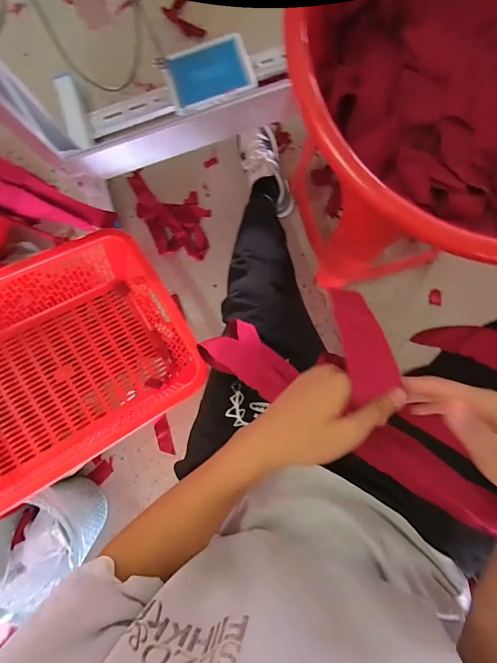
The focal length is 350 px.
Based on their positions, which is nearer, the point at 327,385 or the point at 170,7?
the point at 327,385

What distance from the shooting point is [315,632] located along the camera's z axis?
256 mm

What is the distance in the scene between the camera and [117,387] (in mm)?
971

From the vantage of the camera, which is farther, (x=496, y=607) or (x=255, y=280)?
(x=255, y=280)

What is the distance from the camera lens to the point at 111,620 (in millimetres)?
251

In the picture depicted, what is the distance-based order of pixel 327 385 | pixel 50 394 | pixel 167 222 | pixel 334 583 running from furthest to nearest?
pixel 167 222
pixel 50 394
pixel 334 583
pixel 327 385

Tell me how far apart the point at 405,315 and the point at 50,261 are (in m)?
0.95

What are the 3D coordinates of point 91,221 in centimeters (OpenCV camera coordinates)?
(-36.2, -25.5, 80.0)

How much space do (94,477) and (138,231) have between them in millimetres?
739

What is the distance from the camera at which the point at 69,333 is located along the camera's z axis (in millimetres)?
974

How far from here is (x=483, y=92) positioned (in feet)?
1.33

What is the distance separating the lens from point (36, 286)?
0.85 meters

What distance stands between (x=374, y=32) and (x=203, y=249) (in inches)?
25.21

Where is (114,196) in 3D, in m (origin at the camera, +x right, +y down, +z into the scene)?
(-0.400, -0.403, 1.034)

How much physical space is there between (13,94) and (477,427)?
898 mm

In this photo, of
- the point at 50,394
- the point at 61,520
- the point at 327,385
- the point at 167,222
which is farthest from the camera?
the point at 167,222

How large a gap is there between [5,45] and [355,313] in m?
1.28

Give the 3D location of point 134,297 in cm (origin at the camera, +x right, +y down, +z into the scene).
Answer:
(-33.9, -10.1, 102.4)

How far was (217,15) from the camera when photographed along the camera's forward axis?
1.02m

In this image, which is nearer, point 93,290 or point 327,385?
point 327,385

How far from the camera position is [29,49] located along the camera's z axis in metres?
1.02

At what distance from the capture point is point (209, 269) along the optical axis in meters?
1.01

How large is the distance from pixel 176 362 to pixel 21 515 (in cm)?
55.9
